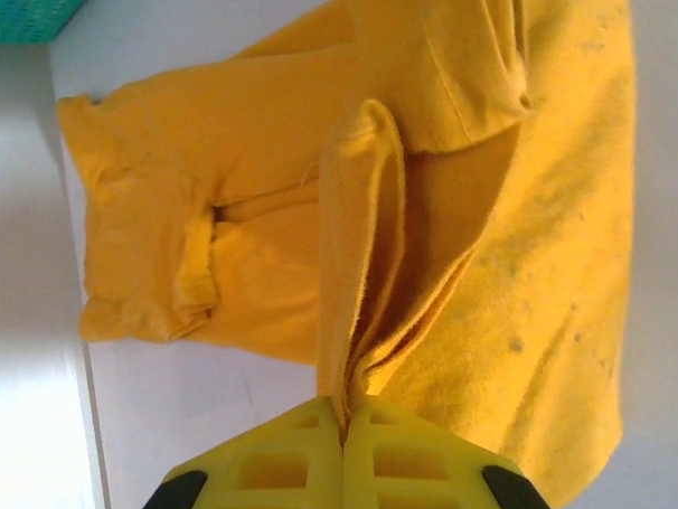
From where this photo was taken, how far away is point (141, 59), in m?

Roughly 0.372 m.

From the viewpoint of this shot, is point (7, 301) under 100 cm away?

Yes.

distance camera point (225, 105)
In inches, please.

I'd estimate 11.0 in.

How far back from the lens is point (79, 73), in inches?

The depth is 17.7 in.

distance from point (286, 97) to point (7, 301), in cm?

Approximately 41.4 cm.

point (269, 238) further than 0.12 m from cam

Yes.

